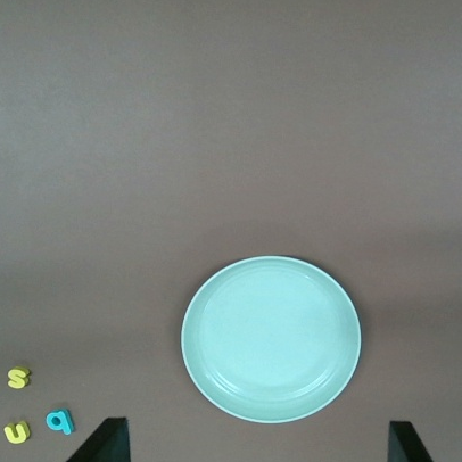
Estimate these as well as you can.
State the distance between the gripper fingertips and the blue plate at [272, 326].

14 in

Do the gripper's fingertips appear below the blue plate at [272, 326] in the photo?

yes

